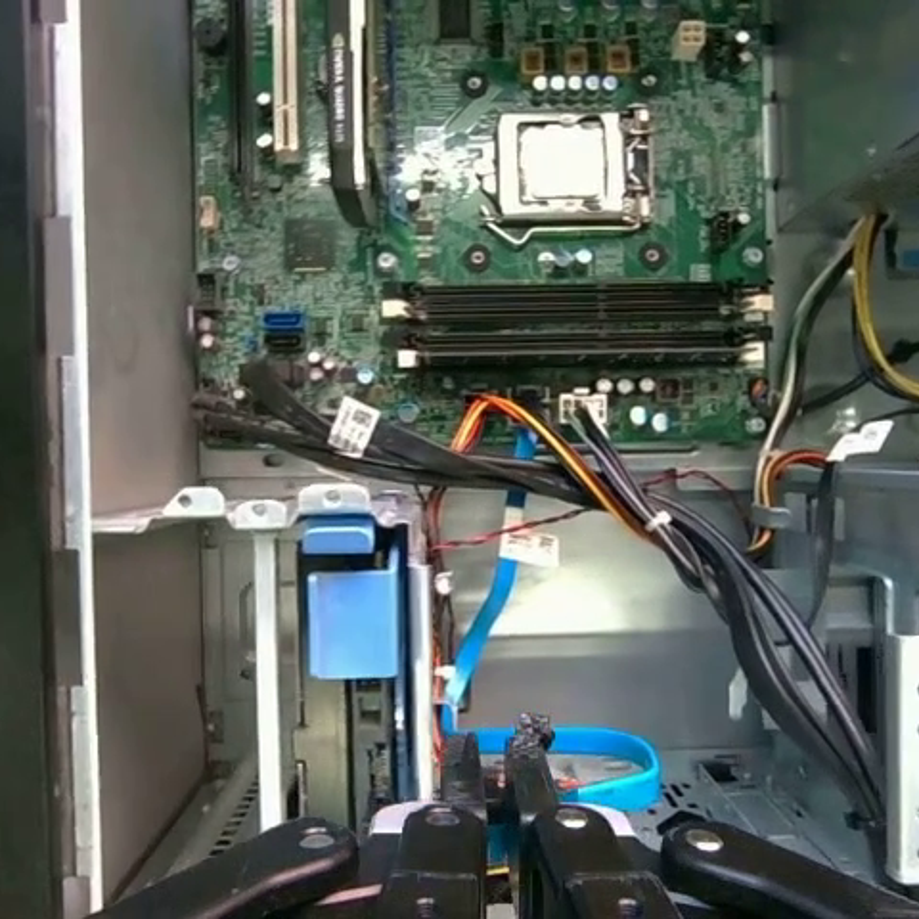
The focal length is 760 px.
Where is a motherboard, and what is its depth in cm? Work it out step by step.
Position in the image: (462, 200)
Endpoints: (196, 224), (764, 224)
Apparent span = 764 − 196 = 568 px
Actual span ≈ 24.1 cm
Depth = focal length × actual span ÷ apparent span = 760 × 24.1 ÷ 568 = 32.2 cm
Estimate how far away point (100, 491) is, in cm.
22.7
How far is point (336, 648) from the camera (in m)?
0.185
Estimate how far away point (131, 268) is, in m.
0.258
